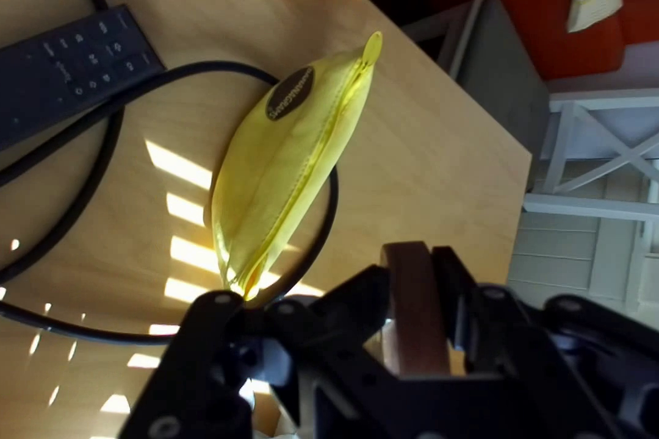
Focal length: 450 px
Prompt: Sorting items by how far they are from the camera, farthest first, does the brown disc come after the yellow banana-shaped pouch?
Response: yes

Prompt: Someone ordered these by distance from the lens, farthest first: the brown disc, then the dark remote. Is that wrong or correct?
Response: wrong

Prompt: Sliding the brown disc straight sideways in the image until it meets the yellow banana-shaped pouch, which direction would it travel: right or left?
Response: left

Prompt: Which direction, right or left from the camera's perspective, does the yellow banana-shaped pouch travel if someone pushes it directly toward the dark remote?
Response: left

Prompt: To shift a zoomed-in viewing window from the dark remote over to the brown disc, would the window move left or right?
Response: right

